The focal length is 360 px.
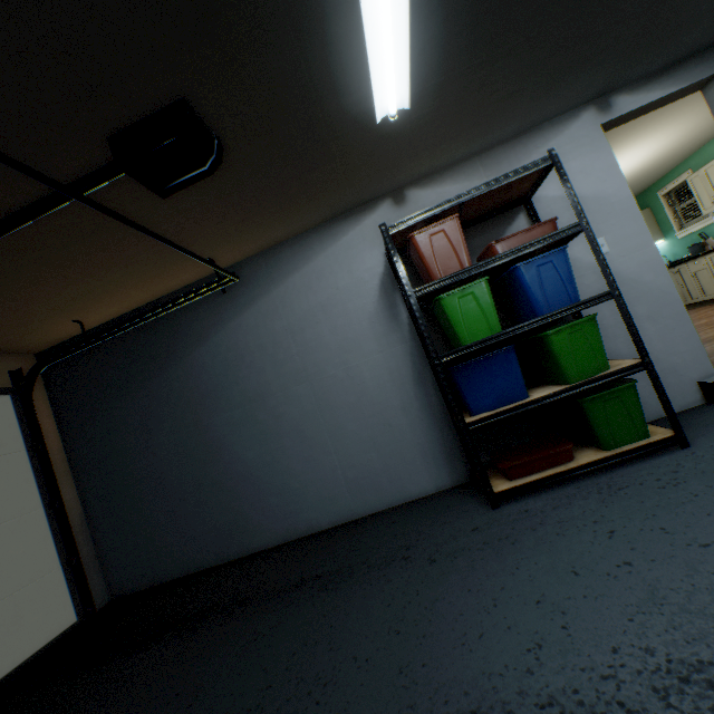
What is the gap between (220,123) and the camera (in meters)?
1.74

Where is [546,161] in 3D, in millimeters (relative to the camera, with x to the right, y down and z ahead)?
(1205, -1248, 2275)

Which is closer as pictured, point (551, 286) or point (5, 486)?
point (551, 286)

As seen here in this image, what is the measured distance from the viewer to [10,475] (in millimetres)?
2926

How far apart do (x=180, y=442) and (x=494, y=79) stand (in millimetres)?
3652

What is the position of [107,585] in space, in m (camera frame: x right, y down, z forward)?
(-2.34, 2.14, 3.34)

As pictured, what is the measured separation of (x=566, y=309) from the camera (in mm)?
2234

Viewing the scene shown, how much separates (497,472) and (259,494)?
199 centimetres

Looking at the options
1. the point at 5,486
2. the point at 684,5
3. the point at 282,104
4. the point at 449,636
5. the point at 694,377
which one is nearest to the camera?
the point at 449,636

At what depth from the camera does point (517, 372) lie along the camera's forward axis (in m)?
2.34

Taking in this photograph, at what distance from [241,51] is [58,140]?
2.85ft

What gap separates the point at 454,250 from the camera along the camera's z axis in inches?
94.7

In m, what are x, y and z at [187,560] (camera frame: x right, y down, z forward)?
(-1.53, 1.84, 3.23)

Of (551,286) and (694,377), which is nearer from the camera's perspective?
(551,286)

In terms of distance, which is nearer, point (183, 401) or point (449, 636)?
point (449, 636)

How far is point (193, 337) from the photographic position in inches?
129

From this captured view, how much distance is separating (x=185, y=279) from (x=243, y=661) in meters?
2.78

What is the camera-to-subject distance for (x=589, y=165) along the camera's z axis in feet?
9.22

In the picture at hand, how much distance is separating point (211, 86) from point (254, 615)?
9.00 feet

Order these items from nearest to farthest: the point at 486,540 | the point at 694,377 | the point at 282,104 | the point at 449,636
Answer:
the point at 449,636
the point at 282,104
the point at 486,540
the point at 694,377

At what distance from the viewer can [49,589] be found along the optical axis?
9.47 ft

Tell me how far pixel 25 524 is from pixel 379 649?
3136 mm

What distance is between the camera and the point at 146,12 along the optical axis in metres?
1.21
